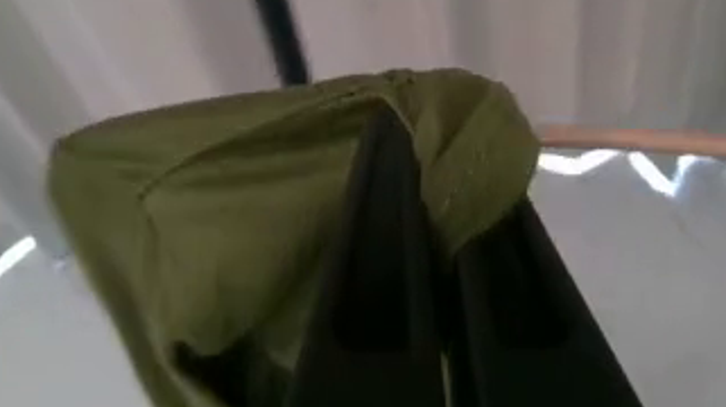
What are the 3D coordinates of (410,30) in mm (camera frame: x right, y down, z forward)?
(83, -304, 1264)

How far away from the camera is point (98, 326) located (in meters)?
1.527

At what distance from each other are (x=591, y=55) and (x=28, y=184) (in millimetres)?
1113

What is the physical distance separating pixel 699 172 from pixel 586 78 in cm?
34.1

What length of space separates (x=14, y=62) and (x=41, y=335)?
1.944ft

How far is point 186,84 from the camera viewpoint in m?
1.306

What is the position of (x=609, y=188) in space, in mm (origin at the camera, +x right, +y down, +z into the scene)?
(507, -31, 1507)

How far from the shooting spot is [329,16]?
1.233 m

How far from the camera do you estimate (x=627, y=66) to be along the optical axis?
53.44 inches

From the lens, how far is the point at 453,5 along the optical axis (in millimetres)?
1181

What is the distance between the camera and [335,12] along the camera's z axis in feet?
4.010

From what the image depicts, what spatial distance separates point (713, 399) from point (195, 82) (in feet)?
3.374

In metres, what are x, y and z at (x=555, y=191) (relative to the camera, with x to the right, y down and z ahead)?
(0.398, -0.027, 1.522)

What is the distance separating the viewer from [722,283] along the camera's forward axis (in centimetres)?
134.6

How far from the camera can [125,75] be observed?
1.327m

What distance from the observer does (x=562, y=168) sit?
1530 mm
